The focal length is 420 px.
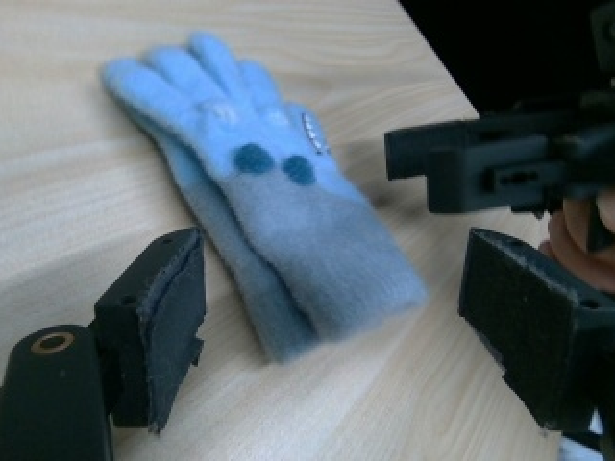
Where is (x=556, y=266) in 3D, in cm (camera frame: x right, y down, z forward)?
(4.7, 0.7, 8.0)

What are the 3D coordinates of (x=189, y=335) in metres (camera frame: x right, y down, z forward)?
(-0.026, 0.023, 0.090)

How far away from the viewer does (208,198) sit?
5.37 inches

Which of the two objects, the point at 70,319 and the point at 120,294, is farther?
the point at 70,319

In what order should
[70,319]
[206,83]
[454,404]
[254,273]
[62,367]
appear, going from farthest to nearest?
[454,404] → [206,83] → [254,273] → [70,319] → [62,367]

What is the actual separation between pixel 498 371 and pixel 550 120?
0.421ft

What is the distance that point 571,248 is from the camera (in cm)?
19.1

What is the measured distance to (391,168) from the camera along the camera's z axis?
0.203 metres

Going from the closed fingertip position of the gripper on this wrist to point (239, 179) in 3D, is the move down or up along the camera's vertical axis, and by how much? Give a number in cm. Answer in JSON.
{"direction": "up", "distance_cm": 2.4}

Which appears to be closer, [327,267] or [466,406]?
[327,267]

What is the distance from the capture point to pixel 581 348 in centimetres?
6.9

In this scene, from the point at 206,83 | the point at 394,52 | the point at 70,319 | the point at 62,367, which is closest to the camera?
the point at 62,367

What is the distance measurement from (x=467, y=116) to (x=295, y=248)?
309 millimetres

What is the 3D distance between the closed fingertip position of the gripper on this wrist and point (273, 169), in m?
0.045

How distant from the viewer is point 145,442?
0.104m

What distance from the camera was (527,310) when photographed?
0.080m

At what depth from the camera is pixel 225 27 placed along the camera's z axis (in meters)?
0.209

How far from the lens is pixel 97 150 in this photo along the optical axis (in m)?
0.133

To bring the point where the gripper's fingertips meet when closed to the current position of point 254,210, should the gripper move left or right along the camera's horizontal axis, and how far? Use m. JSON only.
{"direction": "left", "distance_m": 0.024}

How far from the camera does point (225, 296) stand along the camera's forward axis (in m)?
0.138

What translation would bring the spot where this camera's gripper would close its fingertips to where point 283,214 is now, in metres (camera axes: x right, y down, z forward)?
(-0.015, -0.013, 0.023)

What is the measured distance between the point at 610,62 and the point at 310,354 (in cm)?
19.1

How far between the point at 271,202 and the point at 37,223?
6.7 centimetres

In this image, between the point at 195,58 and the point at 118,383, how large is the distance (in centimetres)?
13.6

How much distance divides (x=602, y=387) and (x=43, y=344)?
0.298ft

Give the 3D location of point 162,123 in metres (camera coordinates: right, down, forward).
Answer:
(-0.049, -0.036, 0.139)

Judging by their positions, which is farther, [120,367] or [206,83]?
[206,83]
